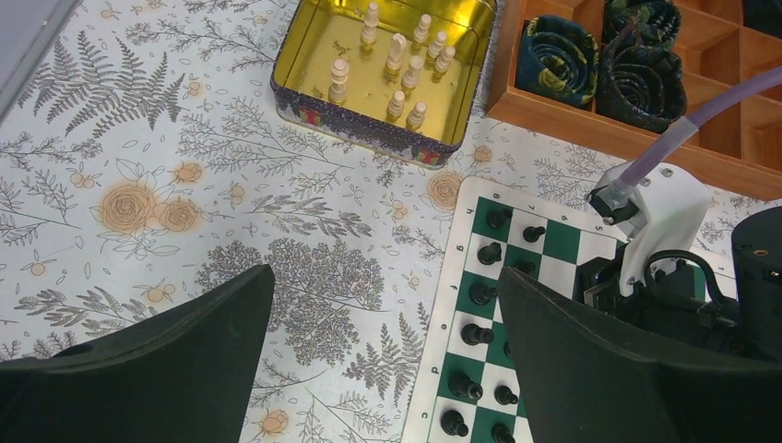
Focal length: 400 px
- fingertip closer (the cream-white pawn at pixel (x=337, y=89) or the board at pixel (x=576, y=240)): the cream-white pawn
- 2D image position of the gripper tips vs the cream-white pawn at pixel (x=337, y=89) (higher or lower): lower
